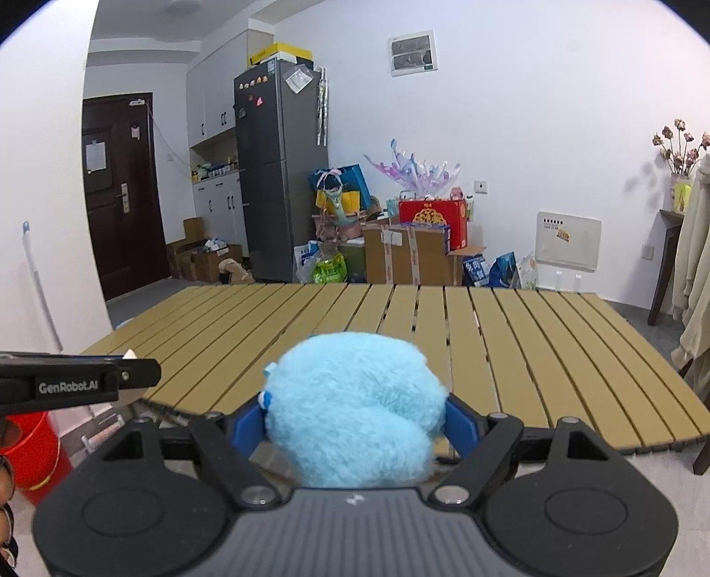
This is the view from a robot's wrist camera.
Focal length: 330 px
Depth of the spot at pixel (540, 147) from the viewer, in m? Leave out the unit. 1.65
Estimate depth: the spot at pixel (283, 48). (Unit: m) Leave out the unit. 1.93
If I'm looking through this camera, how far away is the spot at pixel (141, 166), in m? Leave out the unit. 2.71
Please determine whether the spot at pixel (397, 213) is closer to the camera than the spot at pixel (614, 345). Nope
